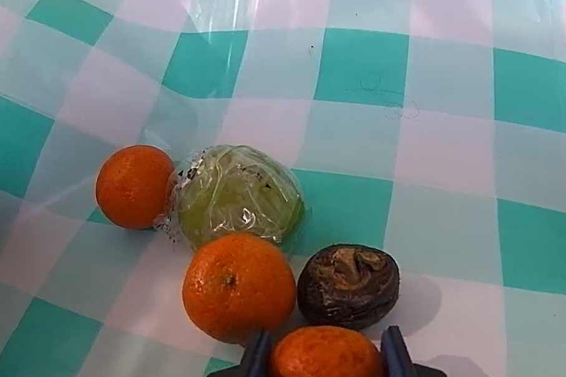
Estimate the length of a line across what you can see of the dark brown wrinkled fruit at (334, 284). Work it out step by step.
True size ≈ 3.9 cm
Endpoints: (298, 279), (398, 293)
Size in the image = √((398 − 298)² + (293 − 279)²) = 101 px
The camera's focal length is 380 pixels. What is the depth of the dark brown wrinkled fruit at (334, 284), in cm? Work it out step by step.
Distance = focal length × true size ÷ size in the image = 380 × 3.9 ÷ 101 = 14.7 cm
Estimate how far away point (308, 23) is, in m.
0.24
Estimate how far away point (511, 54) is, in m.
0.21
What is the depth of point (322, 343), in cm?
10.6
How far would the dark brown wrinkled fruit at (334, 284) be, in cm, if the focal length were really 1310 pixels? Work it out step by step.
Distance = focal length × true size ÷ size in the image = 1310 × 3.9 ÷ 101 = 50.6 cm
